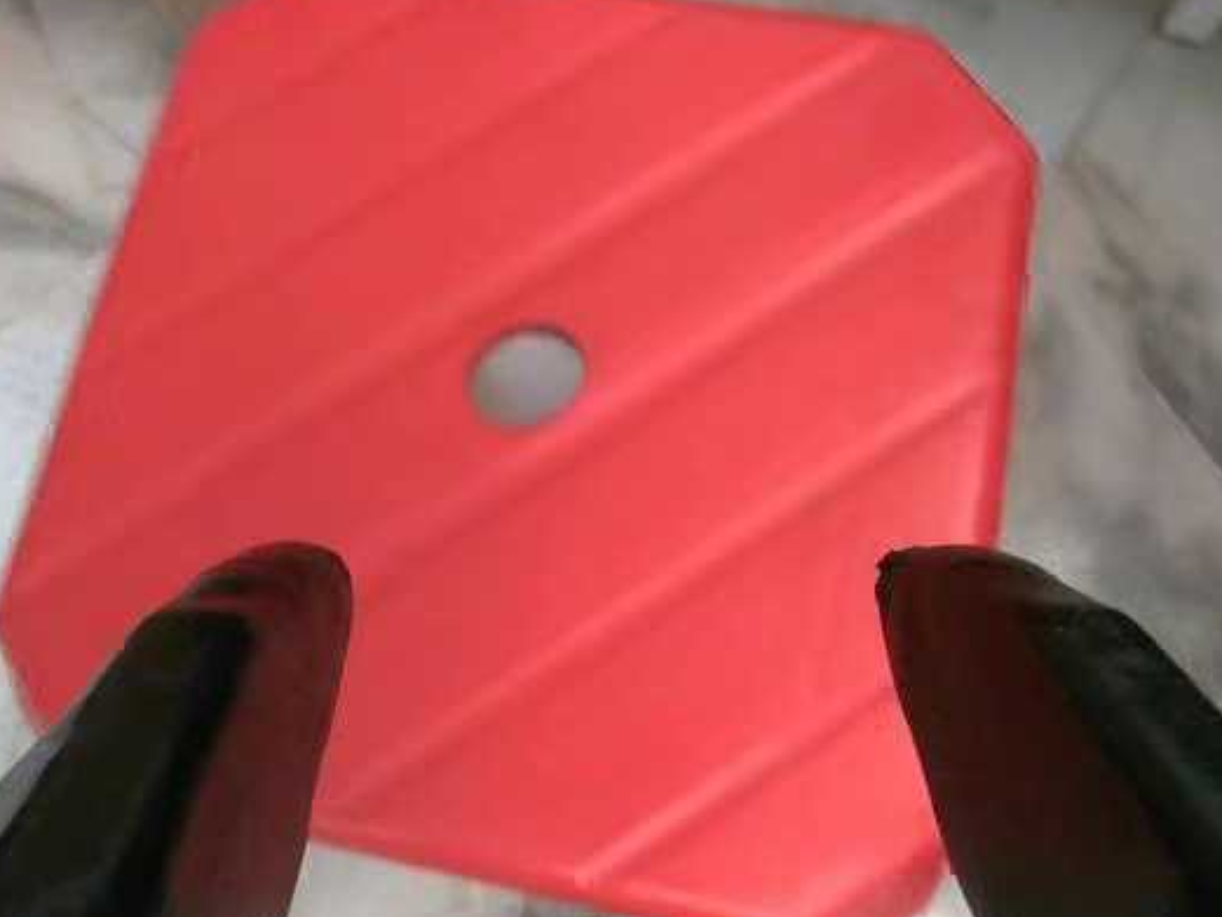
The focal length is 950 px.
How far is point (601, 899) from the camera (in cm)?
22.3
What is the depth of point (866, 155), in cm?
27.1
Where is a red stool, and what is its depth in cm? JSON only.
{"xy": [531, 209], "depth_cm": 27.3}
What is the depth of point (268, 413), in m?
0.262
